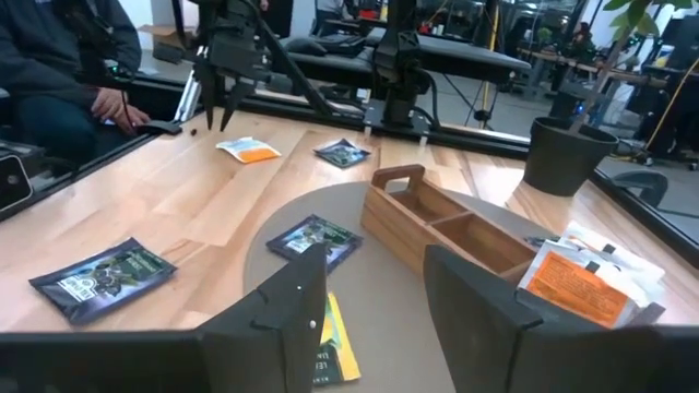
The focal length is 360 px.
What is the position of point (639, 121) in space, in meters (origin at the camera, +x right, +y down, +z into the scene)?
(3.206, -0.843, 3.830)

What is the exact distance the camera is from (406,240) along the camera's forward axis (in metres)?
0.336

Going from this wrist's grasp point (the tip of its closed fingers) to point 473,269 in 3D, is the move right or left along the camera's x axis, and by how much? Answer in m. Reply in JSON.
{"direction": "right", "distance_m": 0.021}

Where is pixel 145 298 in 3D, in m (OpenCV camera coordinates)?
(-0.149, 0.074, 0.262)

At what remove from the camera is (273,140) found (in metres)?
0.581

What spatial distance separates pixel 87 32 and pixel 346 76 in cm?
60.7

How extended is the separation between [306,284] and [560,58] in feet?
18.257

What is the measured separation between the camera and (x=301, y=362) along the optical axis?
0.071 metres

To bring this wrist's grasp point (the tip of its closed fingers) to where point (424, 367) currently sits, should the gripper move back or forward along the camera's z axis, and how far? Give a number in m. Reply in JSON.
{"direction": "forward", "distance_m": 0.134}

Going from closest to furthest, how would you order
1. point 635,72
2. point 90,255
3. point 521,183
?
point 90,255, point 521,183, point 635,72

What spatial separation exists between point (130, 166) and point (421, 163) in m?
0.421

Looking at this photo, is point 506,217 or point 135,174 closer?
point 135,174

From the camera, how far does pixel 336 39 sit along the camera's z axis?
115.5cm

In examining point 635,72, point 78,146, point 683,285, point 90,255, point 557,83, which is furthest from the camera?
point 557,83

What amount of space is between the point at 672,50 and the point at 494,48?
3.689 metres

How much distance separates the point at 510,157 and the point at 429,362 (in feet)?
1.782

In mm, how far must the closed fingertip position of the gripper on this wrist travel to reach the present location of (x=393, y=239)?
245

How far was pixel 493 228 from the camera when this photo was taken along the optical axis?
337 millimetres

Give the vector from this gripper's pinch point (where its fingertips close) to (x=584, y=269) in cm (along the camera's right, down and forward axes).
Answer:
(15.7, 3.1, 13.7)

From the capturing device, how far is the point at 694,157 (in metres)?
3.603

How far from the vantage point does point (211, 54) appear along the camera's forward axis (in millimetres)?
426

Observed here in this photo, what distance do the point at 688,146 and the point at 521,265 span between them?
476.6 centimetres

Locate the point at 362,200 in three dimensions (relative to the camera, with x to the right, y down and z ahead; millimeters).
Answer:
(19, 2, 439)

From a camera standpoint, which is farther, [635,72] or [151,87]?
[635,72]

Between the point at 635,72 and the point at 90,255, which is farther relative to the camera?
the point at 635,72

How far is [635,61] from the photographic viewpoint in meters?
3.798

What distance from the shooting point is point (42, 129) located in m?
1.051
